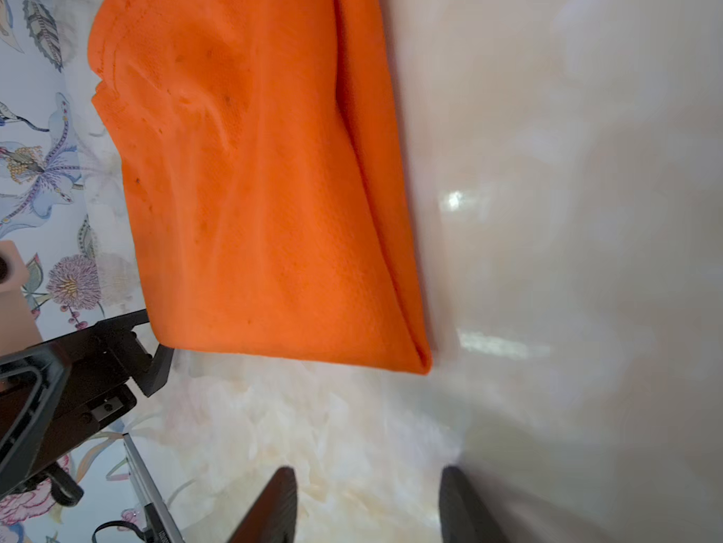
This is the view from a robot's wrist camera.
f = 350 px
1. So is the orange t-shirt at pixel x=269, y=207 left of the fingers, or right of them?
left
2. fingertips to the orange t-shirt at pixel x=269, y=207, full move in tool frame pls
left: 3.2 cm, up: 6.2 cm, forward: 4.4 cm
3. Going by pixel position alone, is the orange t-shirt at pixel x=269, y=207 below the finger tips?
no
